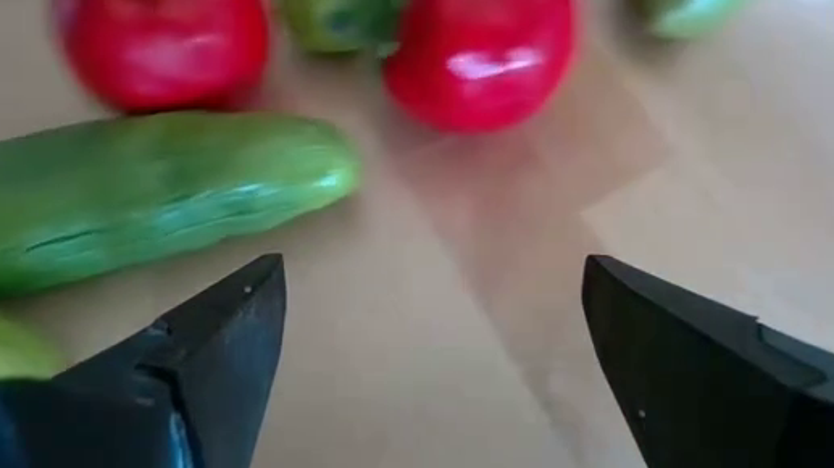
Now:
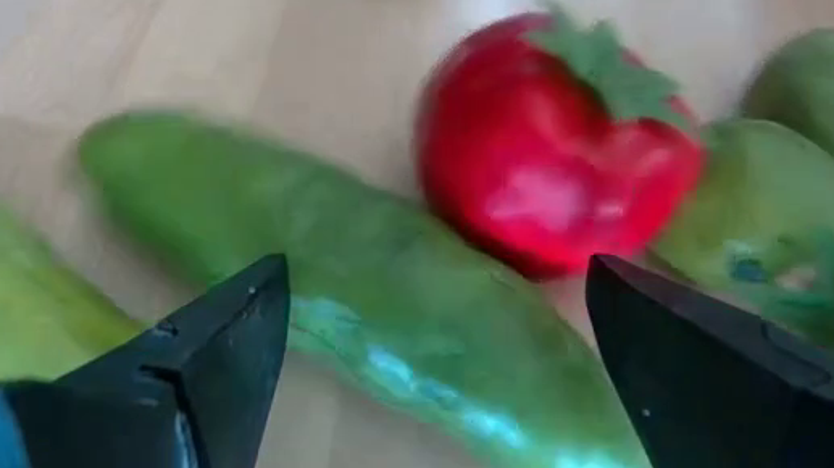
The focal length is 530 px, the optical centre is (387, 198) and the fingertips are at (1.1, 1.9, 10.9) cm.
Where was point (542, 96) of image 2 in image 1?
out of view
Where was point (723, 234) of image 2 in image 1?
[310, 7]
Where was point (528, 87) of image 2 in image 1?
out of view
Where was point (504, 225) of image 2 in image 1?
[154, 90]
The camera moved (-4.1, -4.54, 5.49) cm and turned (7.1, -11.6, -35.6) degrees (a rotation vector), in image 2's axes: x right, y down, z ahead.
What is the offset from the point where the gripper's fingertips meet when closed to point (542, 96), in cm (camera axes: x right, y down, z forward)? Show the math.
Same point in image 1: out of view, so can't triangulate
Depth by eye: about 11.7 cm
Right of the camera = (x - centre x) * depth / focal length = (542 - 387) * 11.7 / 530 = 3.4 cm
Down from the camera = (y - centre y) * depth / focal length = (96 - 198) * 11.7 / 530 = -2.3 cm
Offset = (right, down, depth) - fingertips = (3.4, -2.3, 11.7) - (1.1, 1.9, 10.9) = (2.3, -4.2, 0.8) cm
Would the fingertips close on that exact spot? no
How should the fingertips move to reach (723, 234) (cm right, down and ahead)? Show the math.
Same point in image 1: (310, 7)
Lens distortion: small
Corrected for the turn = (310, 7) rotated by (-7.1, 11.6, 35.6) degrees = (515, 96)
Disparity in x = 515 - 723 = -208 px
Pixels from centre = 515 - 387 = 128 px
Depth = (focal length * move right - pixels from centre * move ahead) / disparity = (530 * (-4.1) - 128 * 5.49) / (-208) = (-2173 - 702.72) / (-208) = -2875.72 / (-208) = 13.8 cm
Right of the camera: about 8.9 cm
Down from the camera: about 1.0 cm
Offset = (right, down, depth) - fingertips = (8.9, 1.0, 13.8) - (1.1, 1.9, 10.9) = (7.8, -0.9, 2.9) cm
Would the fingertips close on that exact spot? no
